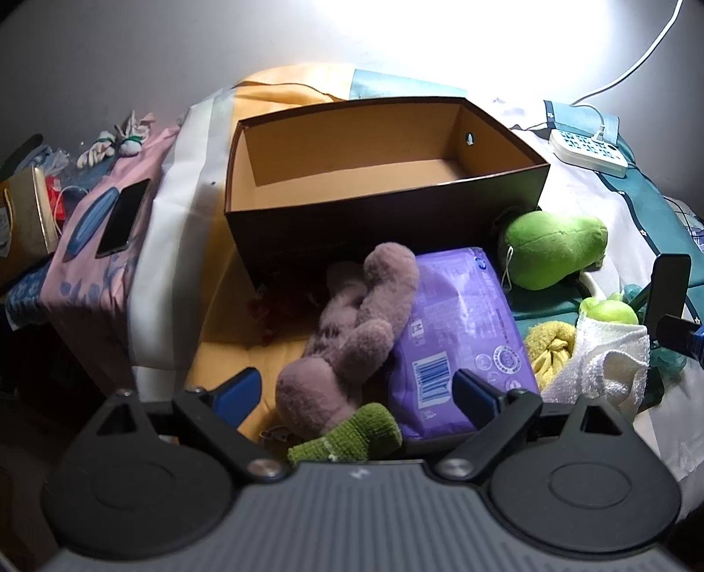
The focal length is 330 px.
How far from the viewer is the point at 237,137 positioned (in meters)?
0.34

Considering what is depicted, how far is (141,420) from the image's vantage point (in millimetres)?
68

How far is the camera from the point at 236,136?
1.110 ft

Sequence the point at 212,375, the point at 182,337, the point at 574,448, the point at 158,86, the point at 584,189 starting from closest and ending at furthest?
the point at 574,448 → the point at 212,375 → the point at 182,337 → the point at 584,189 → the point at 158,86

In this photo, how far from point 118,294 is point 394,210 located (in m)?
0.38

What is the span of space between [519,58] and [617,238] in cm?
44.7

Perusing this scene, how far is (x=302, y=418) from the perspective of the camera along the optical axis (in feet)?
0.67

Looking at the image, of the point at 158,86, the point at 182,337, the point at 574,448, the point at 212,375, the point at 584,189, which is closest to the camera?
the point at 574,448

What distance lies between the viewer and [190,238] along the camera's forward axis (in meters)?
0.39

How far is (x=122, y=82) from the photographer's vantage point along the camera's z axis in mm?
493

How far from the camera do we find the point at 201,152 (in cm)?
46.6

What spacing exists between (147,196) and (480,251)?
53.6cm

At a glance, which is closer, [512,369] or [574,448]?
[574,448]

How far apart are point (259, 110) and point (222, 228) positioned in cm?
25.5

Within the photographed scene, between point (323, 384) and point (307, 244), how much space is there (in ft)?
0.41

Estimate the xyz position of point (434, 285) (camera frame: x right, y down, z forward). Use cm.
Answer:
(5.6, -0.6, 25.2)

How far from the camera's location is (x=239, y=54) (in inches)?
20.06

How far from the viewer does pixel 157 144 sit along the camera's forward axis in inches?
22.68

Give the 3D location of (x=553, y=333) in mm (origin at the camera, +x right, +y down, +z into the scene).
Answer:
(163, 35, 246)

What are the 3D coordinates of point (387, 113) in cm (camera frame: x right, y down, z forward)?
(3.4, -24.9, 40.7)

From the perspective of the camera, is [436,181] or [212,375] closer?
[212,375]

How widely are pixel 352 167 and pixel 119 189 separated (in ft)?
1.50
